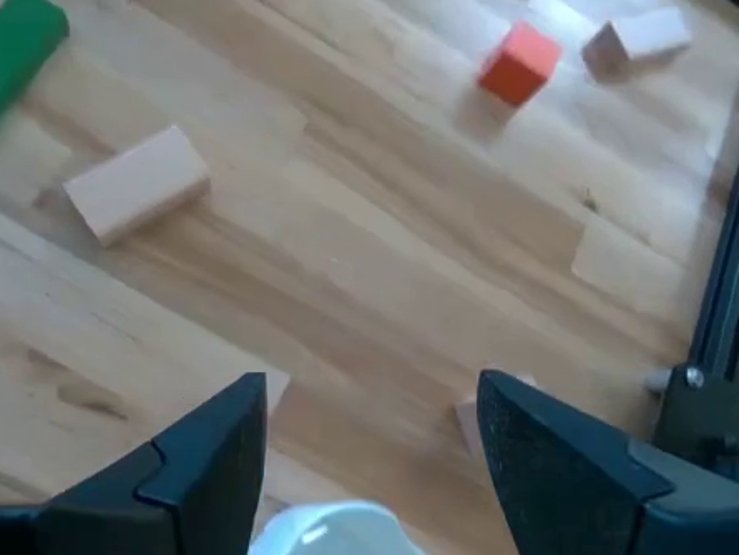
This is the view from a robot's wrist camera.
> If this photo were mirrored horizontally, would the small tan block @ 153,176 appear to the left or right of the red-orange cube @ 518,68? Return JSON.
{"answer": "right"}
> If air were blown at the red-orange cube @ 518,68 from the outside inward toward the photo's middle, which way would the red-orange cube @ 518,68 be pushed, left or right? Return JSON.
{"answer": "left"}
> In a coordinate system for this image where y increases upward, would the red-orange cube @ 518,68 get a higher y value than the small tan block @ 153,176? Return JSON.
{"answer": "yes"}
